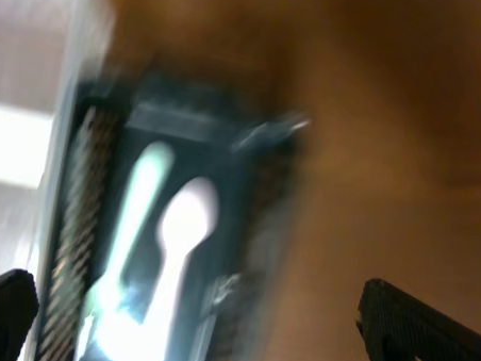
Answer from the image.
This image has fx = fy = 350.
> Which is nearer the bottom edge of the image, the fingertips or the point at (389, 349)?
the point at (389, 349)
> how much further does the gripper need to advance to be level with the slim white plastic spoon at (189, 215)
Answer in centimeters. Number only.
16.6
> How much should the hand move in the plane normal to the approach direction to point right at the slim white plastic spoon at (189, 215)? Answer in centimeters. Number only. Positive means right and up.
[-0.5, -7.2]
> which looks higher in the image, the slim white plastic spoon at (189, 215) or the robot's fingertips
the slim white plastic spoon at (189, 215)
